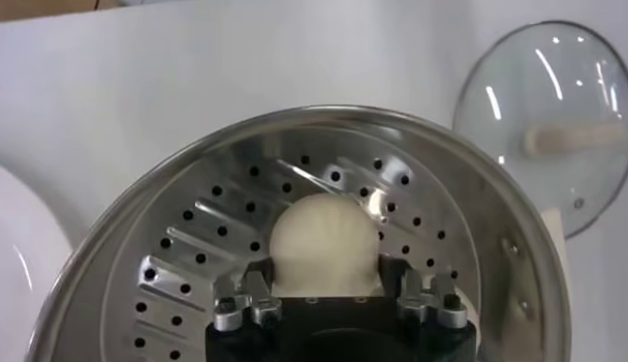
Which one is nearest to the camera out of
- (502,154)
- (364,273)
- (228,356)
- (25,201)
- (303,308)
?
(228,356)

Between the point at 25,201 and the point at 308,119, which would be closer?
the point at 308,119

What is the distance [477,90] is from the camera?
426mm

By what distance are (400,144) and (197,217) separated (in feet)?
0.487

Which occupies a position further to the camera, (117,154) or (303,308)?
(117,154)

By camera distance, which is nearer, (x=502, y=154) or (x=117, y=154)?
(x=117, y=154)

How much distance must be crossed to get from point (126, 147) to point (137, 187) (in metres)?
0.231

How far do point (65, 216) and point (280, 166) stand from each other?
0.256m

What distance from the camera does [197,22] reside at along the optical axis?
348mm

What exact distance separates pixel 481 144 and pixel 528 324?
0.261 m

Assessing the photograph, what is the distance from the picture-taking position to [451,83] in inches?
16.43

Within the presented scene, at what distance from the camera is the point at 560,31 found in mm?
445

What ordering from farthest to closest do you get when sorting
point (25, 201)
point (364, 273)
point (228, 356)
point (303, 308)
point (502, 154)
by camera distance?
1. point (502, 154)
2. point (25, 201)
3. point (364, 273)
4. point (303, 308)
5. point (228, 356)

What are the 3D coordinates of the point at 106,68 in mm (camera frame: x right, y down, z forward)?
(-205, -110, 334)

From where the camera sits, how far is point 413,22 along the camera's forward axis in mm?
399

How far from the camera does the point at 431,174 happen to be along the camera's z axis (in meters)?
0.254

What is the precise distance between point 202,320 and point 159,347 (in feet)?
0.112

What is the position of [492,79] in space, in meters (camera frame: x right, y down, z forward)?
(0.224, -0.128, 0.429)

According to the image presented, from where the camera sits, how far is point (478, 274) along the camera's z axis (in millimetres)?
272

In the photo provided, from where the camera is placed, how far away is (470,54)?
41.9cm

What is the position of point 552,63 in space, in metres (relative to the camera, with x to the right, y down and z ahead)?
(0.312, -0.154, 0.446)

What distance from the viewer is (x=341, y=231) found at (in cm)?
22.7

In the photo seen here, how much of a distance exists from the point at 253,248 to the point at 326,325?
10.3 centimetres
